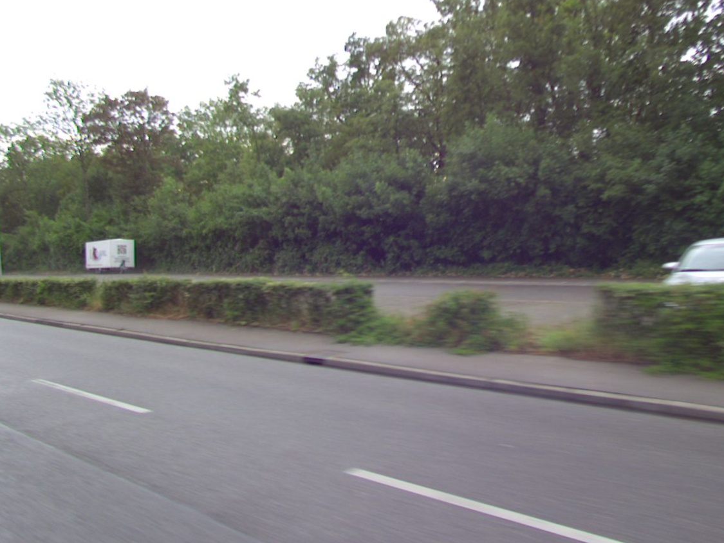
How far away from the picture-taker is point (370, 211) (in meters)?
33.9

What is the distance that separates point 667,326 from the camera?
24.9 feet

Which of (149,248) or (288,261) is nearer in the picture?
(288,261)

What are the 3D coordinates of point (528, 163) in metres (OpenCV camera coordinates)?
(7.12, -4.51, 26.99)

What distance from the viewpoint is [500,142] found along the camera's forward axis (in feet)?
89.3

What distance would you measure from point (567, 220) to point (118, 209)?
47.7 m

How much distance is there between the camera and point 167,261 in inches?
2245

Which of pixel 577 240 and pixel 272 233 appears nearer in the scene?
pixel 577 240

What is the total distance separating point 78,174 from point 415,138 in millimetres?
41503

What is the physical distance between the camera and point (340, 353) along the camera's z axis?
33.0 ft

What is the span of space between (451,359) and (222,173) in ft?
182

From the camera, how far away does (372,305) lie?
11.2 meters

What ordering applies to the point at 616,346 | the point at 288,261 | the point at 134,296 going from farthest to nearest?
the point at 288,261
the point at 134,296
the point at 616,346

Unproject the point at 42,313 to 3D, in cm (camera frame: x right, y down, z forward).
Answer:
(-965, 124, 2018)

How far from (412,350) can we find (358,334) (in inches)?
53.6

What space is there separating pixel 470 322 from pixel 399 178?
23.2m

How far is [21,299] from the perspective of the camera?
24.0m

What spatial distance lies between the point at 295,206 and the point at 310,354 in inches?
1130

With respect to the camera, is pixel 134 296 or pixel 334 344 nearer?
pixel 334 344

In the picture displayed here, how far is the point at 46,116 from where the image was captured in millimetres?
63724

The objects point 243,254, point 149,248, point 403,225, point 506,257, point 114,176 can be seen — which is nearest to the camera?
point 506,257

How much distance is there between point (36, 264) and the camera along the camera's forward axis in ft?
247

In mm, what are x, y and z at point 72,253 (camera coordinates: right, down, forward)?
(-27477, -1713, 62992)
